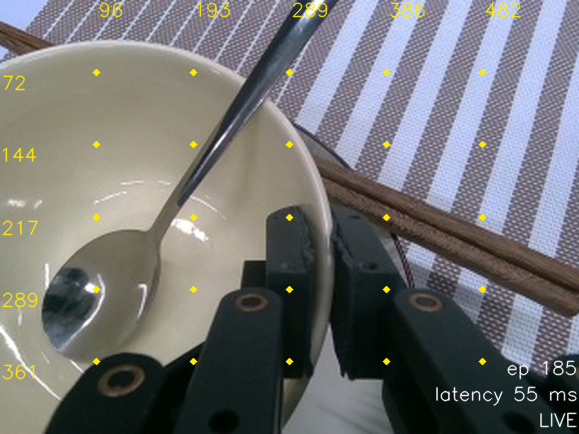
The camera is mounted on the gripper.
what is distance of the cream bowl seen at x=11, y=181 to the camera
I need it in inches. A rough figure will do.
5 inches
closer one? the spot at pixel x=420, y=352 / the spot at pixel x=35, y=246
the spot at pixel x=420, y=352
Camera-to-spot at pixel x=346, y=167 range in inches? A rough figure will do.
5 inches
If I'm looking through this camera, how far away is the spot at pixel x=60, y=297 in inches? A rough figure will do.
5 inches
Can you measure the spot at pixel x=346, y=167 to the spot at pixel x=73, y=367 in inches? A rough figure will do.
4 inches
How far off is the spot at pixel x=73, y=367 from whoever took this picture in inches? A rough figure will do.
5 inches
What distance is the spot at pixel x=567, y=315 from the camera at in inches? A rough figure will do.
5 inches
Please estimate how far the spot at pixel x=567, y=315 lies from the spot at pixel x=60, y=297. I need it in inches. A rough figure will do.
6 inches
